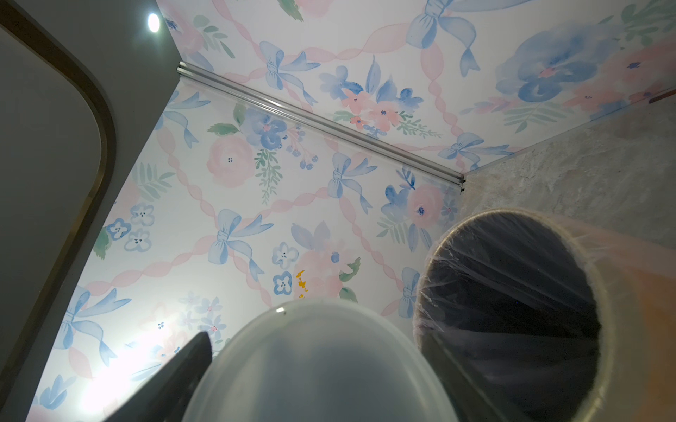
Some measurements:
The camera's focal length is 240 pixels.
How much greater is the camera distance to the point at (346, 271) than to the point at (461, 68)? Roughly 24.8 centimetres farther from the camera.
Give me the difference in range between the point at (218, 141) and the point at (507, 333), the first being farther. 38.0 centimetres farther.
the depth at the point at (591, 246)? Looks like 18.2 centimetres.
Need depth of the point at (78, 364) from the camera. Looks like 55.5 centimetres.
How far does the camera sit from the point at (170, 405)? Around 6.8 centimetres.
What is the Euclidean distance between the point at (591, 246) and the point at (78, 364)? It's about 92.2 centimetres.
